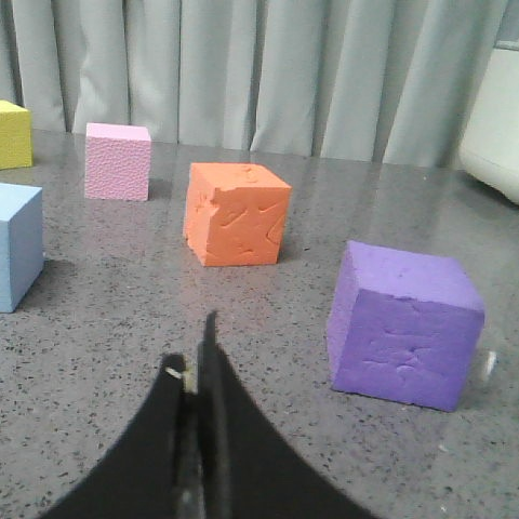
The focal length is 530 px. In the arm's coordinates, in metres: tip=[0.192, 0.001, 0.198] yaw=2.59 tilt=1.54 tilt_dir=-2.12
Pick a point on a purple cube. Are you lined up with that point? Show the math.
Purple cube: pixel (407, 319)
Spot straight below the gripper: below the picture
Offset right in the picture ≈ 0.101 m
Offset up in the picture ≈ 0.123 m
Picture right, in the arm's axes = (cos(yaw), sin(yaw)) = (cos(2.59), sin(2.59)) = (-0.852, 0.524)
Picture up, in the arm's axes = (-sin(yaw), cos(yaw)) = (-0.524, -0.852)
Move = offset right × picture right + offset up × picture up = 0.101 × (-0.852, 0.524) + 0.123 × (-0.524, -0.852) = (-0.151, -0.052) m
Goal = tip + move = (0.192, 0.001) + (-0.151, -0.052) = (0.041, -0.051) m
Distance to move = √((-0.151)² + (-0.052)²) = 0.160 m
Lined up (within 0.02 m)? 0.160 ≥ 0.02, so no
